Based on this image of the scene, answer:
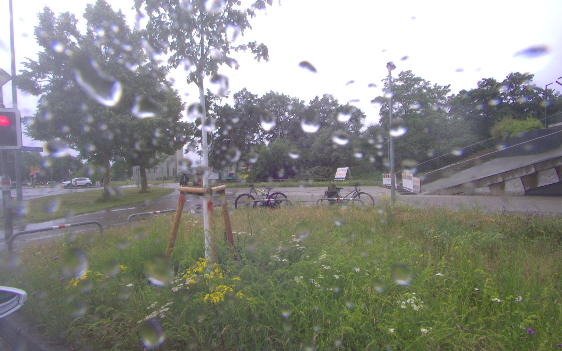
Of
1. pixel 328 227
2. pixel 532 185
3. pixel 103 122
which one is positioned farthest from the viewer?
pixel 103 122

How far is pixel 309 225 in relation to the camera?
6510 mm

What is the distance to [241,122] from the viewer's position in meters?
54.9

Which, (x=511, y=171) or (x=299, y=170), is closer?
(x=511, y=171)

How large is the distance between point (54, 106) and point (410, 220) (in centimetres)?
1685

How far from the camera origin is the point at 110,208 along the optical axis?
535 inches

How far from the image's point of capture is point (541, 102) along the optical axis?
37.2m

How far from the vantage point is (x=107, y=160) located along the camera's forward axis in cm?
1827

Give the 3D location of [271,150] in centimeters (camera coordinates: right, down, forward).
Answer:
(-143, -409, 4081)

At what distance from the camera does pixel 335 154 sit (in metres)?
40.6

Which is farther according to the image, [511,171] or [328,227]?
[511,171]

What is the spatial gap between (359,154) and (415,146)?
309 inches

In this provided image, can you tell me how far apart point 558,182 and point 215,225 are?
47.3 ft

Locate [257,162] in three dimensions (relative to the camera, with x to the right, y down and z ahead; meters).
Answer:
(-3.64, -2.61, 42.96)

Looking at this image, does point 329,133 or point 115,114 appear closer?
point 115,114

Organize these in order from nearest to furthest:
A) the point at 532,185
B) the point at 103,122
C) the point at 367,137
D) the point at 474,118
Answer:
the point at 532,185 < the point at 103,122 < the point at 474,118 < the point at 367,137

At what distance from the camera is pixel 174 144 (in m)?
28.2

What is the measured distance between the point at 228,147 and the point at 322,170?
59.8ft

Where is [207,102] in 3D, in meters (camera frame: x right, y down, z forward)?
(-0.87, -0.89, 3.40)

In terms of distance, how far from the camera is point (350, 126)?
47980 millimetres

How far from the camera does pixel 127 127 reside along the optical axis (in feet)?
51.3

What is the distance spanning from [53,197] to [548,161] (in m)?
27.9

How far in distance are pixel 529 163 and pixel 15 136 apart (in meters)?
18.9
